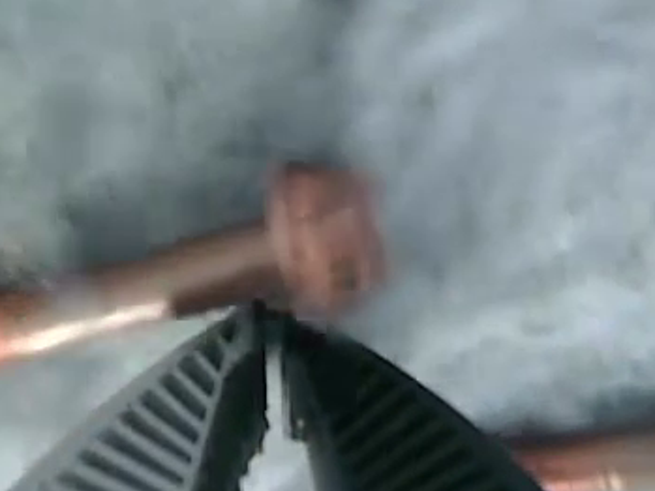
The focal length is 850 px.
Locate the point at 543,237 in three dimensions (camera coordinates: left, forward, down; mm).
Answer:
(-33, 126, -1)

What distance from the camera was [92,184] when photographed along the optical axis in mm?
127

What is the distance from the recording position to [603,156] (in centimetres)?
12.0

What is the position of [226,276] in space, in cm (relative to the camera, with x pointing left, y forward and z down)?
(1.5, 12.5, 0.5)

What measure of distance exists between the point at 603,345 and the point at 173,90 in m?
0.078

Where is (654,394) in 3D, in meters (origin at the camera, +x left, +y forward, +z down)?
(-0.054, 0.138, 0.025)

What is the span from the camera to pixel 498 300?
13.2 centimetres

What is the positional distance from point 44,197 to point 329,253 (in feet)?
0.146

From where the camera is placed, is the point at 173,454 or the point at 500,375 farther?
the point at 500,375

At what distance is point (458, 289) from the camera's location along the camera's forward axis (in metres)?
0.131

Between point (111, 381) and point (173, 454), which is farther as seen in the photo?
point (111, 381)

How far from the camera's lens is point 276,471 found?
0.135m

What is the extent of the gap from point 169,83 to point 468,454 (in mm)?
65

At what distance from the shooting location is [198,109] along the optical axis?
0.400 ft

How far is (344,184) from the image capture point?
0.120m

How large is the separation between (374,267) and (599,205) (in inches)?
1.36

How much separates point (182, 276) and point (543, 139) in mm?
57

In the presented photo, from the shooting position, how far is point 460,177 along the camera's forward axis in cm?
12.3

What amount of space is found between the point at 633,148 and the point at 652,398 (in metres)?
0.045

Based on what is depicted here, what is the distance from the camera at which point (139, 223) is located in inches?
5.12
